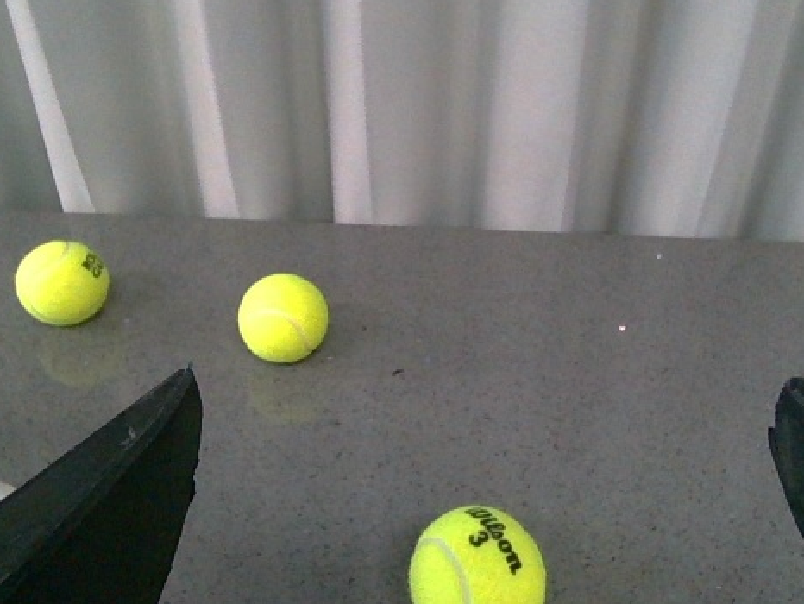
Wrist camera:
In this wrist-cam shot, is the tennis ball seen at column 478, row 568 on the left or the right side of the fingers? Return JSON.
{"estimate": "right"}
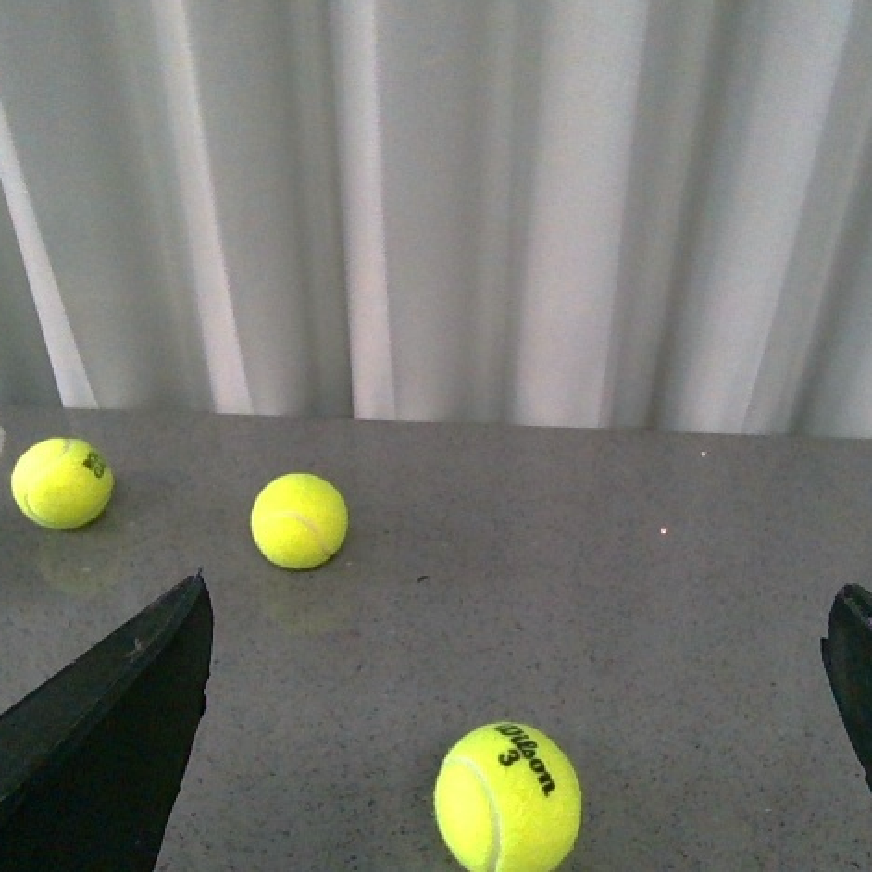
In this wrist-cam shot, is the tennis ball seen at column 506, row 793 on the left or the right side of the fingers? Return JSON.
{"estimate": "right"}
